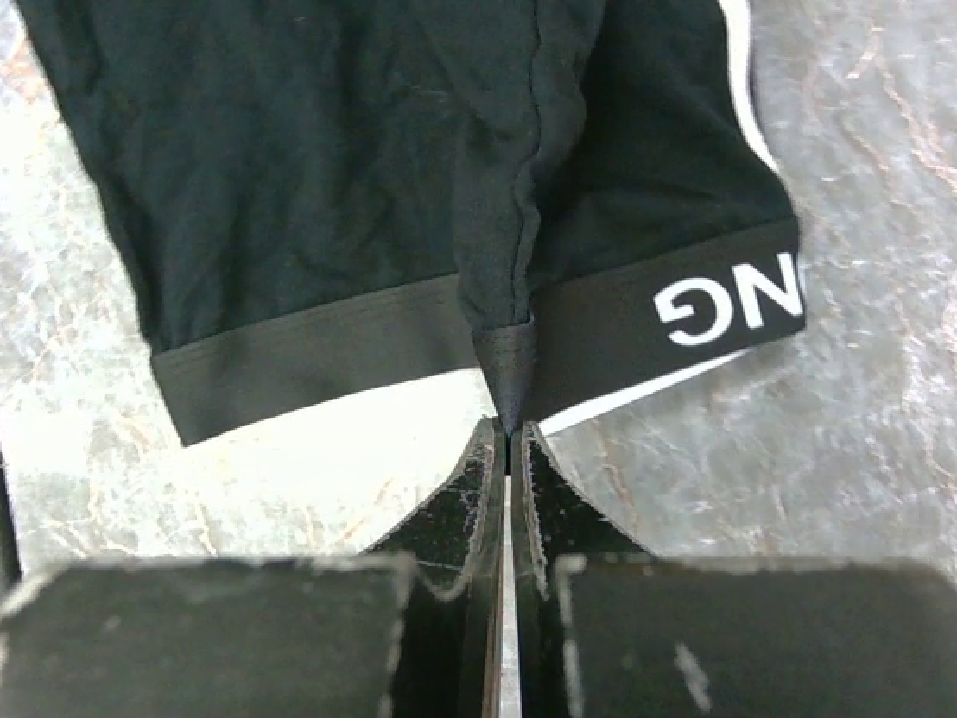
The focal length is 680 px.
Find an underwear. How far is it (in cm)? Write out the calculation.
Position in the image: (386, 159)
Edges: (98, 188), (774, 166)
Size in pixels = sqrt((774 - 98)^2 + (188 - 166)^2) = 676 px
True size: about 20.7 cm
Distance from the camera = focal length * true size / size in pixels = 680 * 20.7 / 676 = 20.8 cm
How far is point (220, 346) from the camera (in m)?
0.212
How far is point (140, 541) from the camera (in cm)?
22.7
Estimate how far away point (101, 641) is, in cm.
3.2
